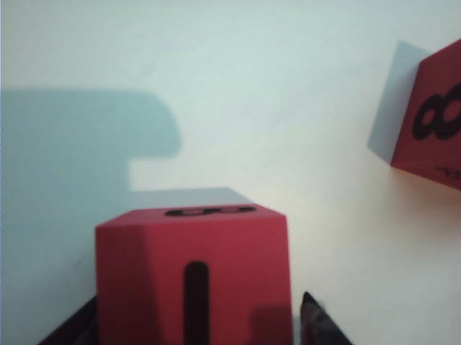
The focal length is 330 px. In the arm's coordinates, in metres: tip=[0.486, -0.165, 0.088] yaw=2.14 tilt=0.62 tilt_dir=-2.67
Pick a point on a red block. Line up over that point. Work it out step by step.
Red block: at (193, 280)
Spot straight below the gripper: (204, 304)
Offset right in the picture: about -0.003 m
Offset up in the picture: about 0.009 m
Picture right, in the arm's axes = (cos(yaw), sin(yaw)) = (cos(2.14), sin(2.14)) = (-0.539, 0.842)
Picture up, in the arm's axes = (-sin(yaw), cos(yaw)) = (-0.842, -0.539)
Move = offset right * picture right + offset up * picture up = -0.003 * (-0.539, 0.842) + 0.009 * (-0.842, -0.539) = (-0.006, -0.007) m
Target = tip + move = (0.486, -0.165) + (-0.006, -0.007) = (0.480, -0.172) m
Length of the move = sqrt((-0.006)^2 + (-0.007)^2) = 0.009 m
Lined up before the move (within 0.02 m)? 0.009 < 0.02, so yes
